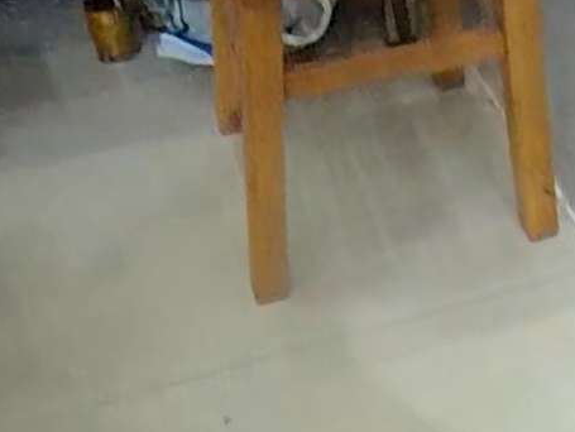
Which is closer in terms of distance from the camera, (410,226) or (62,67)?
(410,226)

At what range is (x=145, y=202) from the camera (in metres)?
1.07

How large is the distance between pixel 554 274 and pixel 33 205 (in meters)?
0.66

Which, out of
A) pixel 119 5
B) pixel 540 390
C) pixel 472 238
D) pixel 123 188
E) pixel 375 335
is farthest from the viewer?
pixel 119 5

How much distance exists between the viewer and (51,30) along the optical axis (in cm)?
129.7

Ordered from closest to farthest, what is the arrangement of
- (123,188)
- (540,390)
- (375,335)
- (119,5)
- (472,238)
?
(540,390)
(375,335)
(472,238)
(123,188)
(119,5)

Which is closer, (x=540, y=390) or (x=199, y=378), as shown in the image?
(x=540, y=390)

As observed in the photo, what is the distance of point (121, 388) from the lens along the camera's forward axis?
859 millimetres

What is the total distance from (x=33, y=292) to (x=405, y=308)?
1.574 feet

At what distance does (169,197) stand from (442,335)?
401mm

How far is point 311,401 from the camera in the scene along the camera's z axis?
78.9 cm

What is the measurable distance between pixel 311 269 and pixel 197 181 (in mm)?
226

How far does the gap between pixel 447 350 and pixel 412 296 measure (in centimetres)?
8.2

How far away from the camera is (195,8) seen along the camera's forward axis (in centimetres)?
108.1

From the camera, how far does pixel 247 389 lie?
82.0 cm

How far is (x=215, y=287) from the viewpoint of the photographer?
103.8 centimetres

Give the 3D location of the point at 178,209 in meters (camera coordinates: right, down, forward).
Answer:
(-0.130, -0.009, 1.042)

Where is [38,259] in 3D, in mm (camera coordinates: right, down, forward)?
(-306, 52, 1091)

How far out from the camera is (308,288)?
90.3 cm

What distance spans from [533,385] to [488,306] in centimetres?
11.1

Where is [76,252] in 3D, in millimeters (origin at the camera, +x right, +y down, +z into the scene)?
(-259, 43, 1082)

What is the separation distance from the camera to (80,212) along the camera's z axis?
1093 mm
